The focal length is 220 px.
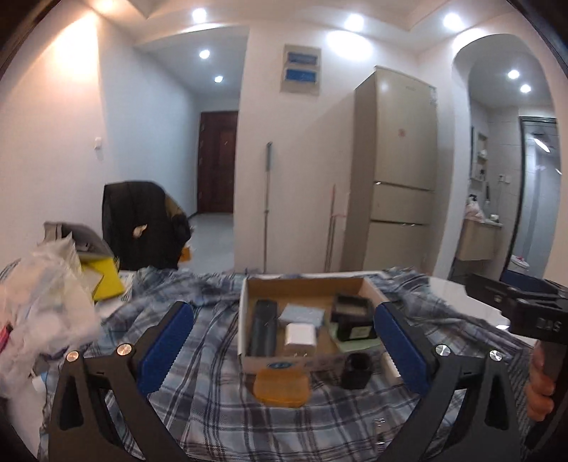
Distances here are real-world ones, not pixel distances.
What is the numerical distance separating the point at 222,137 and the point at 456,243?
13.873 feet

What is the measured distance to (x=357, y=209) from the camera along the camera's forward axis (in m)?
1.563

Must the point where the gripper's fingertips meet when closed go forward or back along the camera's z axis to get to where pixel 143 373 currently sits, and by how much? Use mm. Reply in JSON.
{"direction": "back", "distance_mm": 78}

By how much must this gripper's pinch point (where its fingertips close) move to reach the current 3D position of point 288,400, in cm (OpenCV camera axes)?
(0.5, 13.8, 5.9)

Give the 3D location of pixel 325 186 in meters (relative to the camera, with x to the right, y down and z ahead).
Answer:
(0.340, -0.438, 1.731)

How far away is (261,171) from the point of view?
1677 millimetres

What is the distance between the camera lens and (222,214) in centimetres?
441.1

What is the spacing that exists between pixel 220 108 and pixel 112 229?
3.678m

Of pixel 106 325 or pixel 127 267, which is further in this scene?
pixel 127 267

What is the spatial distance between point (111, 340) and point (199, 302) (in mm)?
176

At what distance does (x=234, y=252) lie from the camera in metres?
1.854

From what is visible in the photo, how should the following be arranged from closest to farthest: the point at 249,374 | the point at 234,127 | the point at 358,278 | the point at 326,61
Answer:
the point at 249,374, the point at 358,278, the point at 326,61, the point at 234,127

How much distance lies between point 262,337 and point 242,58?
3.022 meters

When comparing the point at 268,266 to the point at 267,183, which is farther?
the point at 268,266

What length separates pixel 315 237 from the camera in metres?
1.845

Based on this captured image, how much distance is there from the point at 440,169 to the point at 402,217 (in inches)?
27.87

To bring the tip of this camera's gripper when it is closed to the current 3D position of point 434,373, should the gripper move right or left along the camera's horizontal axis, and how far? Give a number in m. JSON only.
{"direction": "right", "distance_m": 0.052}

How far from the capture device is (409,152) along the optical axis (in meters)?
1.193

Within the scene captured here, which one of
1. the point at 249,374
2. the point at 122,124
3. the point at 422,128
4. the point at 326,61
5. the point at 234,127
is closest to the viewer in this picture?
the point at 249,374

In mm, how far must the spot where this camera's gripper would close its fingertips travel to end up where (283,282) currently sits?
273

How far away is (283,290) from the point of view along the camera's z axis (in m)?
0.403

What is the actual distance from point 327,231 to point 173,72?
312.2 cm

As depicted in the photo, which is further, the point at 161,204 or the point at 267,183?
the point at 267,183

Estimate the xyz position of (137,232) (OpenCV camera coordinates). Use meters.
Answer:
(-0.956, -0.048, 1.197)

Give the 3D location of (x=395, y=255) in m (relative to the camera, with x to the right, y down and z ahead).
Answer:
(0.801, 0.110, 1.424)

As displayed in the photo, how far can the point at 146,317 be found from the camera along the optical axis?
265 millimetres

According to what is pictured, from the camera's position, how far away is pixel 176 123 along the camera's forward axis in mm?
2820
